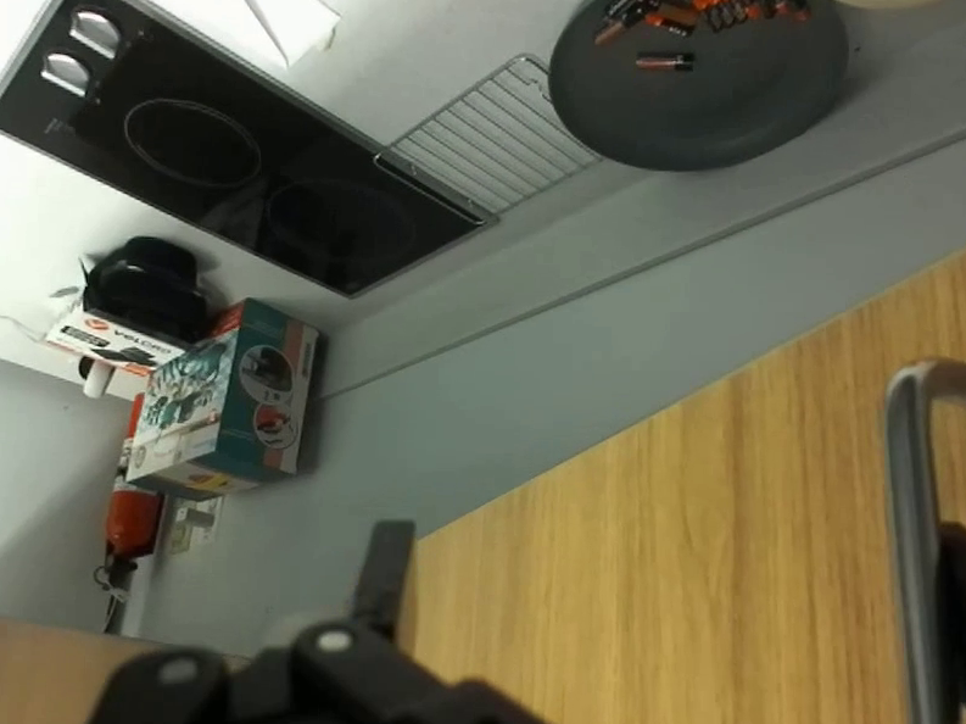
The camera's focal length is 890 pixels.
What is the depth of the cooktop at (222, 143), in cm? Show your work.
Actual span ≈ 49.1 cm
Endpoints: (26, 45), (438, 251)
Apparent span = √((438 - 26)² + (251 - 45)²) = 461 px
Depth = focal length × actual span / apparent span = 890 × 49.1 / 461 = 94.8 cm
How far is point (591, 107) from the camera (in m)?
0.83
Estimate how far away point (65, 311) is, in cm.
133.6
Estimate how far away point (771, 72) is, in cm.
79.5
